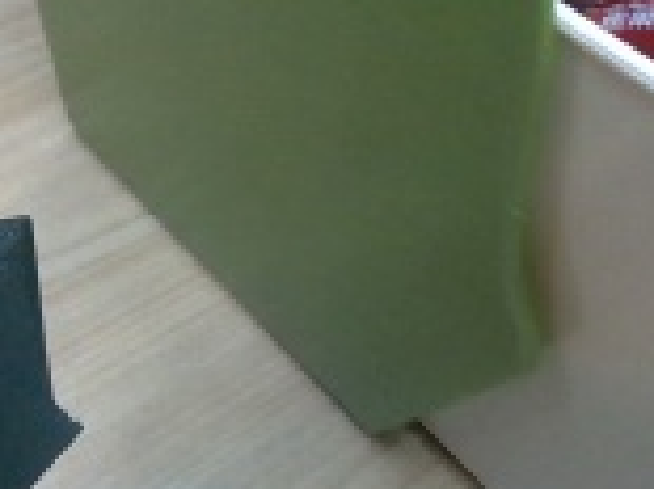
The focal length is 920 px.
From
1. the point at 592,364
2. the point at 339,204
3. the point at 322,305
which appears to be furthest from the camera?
the point at 322,305

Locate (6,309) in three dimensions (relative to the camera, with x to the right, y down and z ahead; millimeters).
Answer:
(-27, 6, 80)

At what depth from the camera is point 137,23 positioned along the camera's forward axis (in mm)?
175

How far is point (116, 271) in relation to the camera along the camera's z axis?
0.715ft

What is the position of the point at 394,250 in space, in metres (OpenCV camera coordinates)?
(0.011, 0.001, 0.142)

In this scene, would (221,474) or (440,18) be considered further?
(221,474)

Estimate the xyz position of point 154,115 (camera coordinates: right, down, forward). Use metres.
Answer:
(-0.036, -0.027, 0.193)

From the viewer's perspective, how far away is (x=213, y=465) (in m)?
0.188

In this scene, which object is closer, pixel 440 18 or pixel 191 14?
pixel 440 18

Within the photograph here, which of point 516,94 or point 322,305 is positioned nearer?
point 516,94

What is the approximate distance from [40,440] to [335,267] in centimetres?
8.0

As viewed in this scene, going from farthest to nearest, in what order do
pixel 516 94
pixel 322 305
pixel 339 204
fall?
pixel 322 305, pixel 339 204, pixel 516 94

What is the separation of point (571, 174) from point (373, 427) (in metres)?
0.094

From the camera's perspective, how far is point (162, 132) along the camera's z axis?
193mm

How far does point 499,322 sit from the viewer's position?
127 millimetres

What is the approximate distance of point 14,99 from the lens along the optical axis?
0.253 meters

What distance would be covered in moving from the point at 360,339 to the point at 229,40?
0.058 metres

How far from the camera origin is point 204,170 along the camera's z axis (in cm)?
18.6

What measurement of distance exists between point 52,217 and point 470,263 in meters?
0.134

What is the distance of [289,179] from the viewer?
0.157 meters

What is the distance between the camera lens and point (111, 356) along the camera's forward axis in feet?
0.669

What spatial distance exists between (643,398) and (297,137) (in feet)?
0.221
